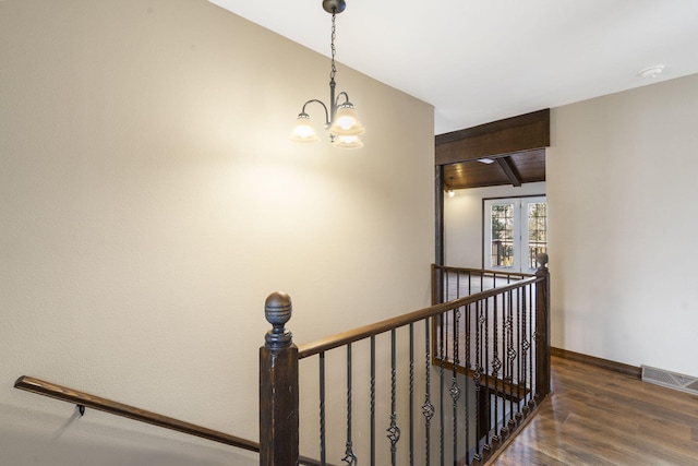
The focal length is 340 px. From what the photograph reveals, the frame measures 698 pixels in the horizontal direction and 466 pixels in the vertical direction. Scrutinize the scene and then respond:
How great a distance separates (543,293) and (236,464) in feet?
8.00

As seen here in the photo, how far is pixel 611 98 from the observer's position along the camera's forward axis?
312 cm

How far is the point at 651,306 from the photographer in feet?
9.55

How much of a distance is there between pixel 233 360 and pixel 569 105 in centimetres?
383

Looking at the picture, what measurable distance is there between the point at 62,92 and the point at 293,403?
1663 mm

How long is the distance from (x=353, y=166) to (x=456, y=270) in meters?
1.47

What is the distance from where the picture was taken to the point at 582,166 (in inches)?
130

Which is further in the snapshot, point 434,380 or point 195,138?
point 434,380

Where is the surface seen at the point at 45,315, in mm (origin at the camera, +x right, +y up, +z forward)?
(-1319, -360, 1455)

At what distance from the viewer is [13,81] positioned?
4.55ft

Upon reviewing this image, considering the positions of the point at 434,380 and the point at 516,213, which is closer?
the point at 434,380

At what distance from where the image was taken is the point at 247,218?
6.82 ft

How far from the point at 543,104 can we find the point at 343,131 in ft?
9.05

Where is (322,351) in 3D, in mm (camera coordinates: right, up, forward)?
(-91, -404, 1138)

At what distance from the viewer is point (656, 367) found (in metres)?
2.88

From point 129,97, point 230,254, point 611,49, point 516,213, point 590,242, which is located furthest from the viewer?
point 516,213

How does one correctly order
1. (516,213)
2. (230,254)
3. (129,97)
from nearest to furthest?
(129,97)
(230,254)
(516,213)

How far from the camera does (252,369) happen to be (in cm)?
209

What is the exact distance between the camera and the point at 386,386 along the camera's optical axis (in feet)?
9.50

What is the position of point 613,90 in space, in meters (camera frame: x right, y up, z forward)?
(2.40, 1.30, 3.04)

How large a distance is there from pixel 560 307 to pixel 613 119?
186 centimetres

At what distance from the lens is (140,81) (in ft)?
5.57

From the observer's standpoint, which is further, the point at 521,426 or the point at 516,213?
the point at 516,213
